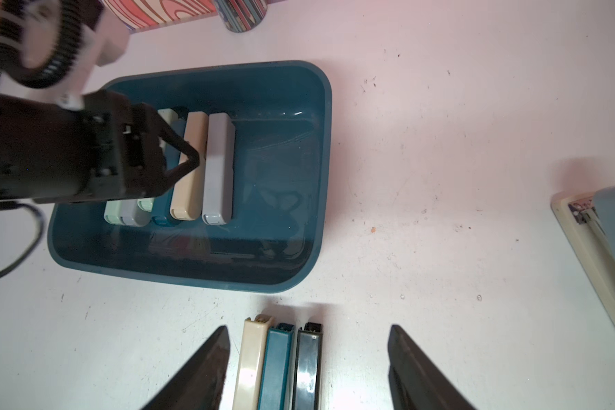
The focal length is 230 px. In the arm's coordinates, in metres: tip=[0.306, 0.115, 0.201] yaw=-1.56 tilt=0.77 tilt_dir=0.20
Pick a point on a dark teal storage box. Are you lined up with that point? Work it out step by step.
Dark teal storage box: pixel (258, 253)
Where the gripper would land, going straight down: (342, 301)
Error right in the image ≈ -0.107 m
Error up in the image ≈ 0.054 m
Image right, in the arm's axes = (cos(yaw), sin(yaw)) = (cos(-1.56), sin(-1.56)) = (0.011, -1.000)
Image up, in the arm's axes = (-sin(yaw), cos(yaw)) = (1.000, 0.011)
Move = error right × image right + error up × image up = -0.107 × (0.011, -1.000) + 0.054 × (1.000, 0.011) = (0.053, 0.108) m
New position = tip + move = (0.306, 0.115) + (0.053, 0.108) = (0.359, 0.223) m
Distance to move = √(0.053² + 0.108²) = 0.120 m
Lined up (within 0.02 m)? 0.120 ≥ 0.02, so no
